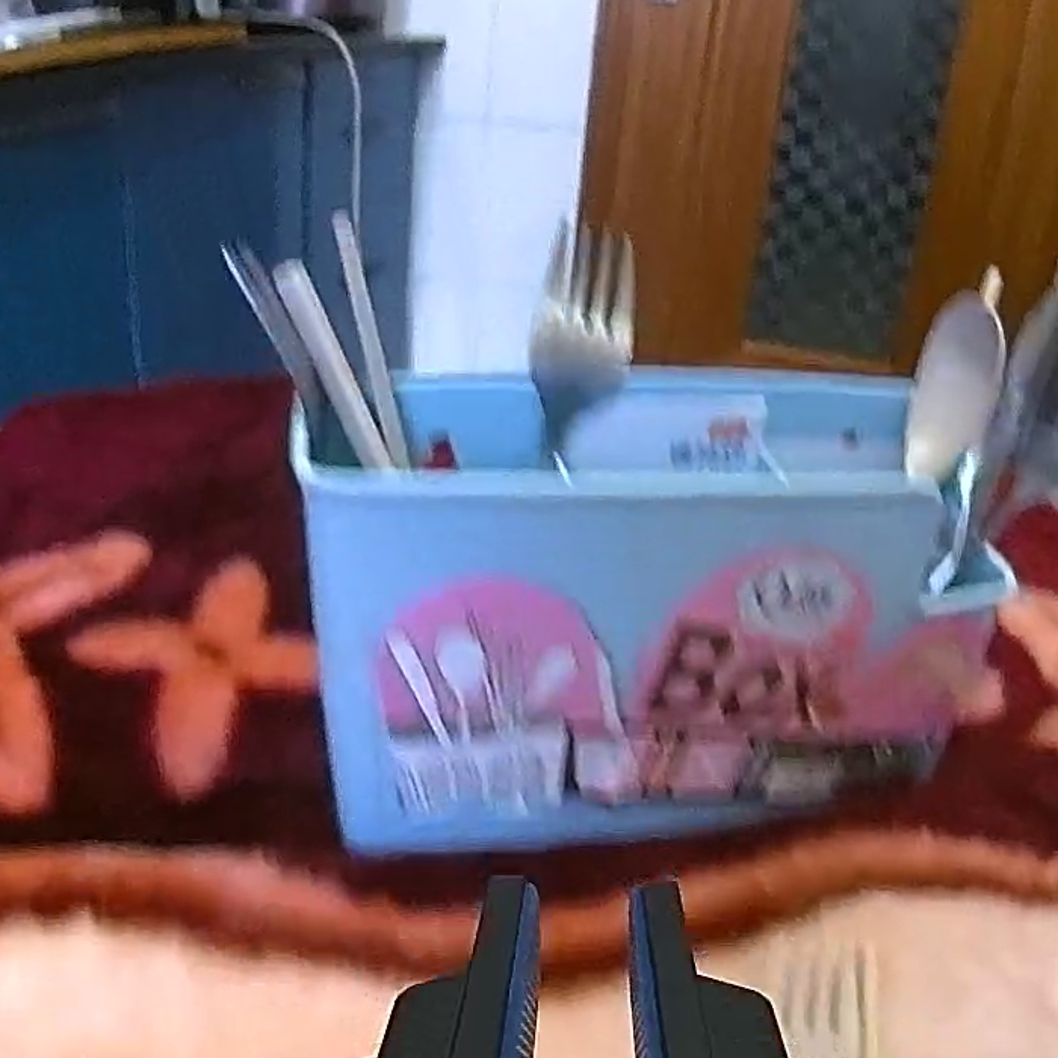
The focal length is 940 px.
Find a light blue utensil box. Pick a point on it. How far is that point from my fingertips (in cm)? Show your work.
Where the fingertips would meet: pixel (590, 909), depth ~ 13.1 cm
Light blue utensil box: pixel (549, 656), depth ~ 20.9 cm
Ahead = object depth - fingertip depth = 20.9 - 13.1 = 7.8 cm
Right of the fingertips ~ -0.9 cm
Down from the fingertips ~ -3.7 cm
Straight-line distance = sqrt(ahead**2 + right**2 + down**2) = sqrt(7.8**2 + (-0.9)**2 + (-3.7)**2) = 8.7 cm
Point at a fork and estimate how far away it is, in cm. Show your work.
Pixel: (582, 336)
Edge pixels: (532, 333), (631, 357)
Size in pixels = sqrt((631 - 532)**2 + (357 - 333)**2) = 102 px
Physical size ~ 2.6 cm
Distance = focal length * physical size / size in pixels = 940 * 2.6 / 102 = 24.0 cm
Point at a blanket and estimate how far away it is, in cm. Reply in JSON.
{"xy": [46, 881], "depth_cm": 20.5}
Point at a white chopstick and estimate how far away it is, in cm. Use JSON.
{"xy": [289, 274], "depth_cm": 19.9}
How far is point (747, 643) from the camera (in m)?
0.220
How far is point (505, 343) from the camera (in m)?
1.586
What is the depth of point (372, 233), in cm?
132.8
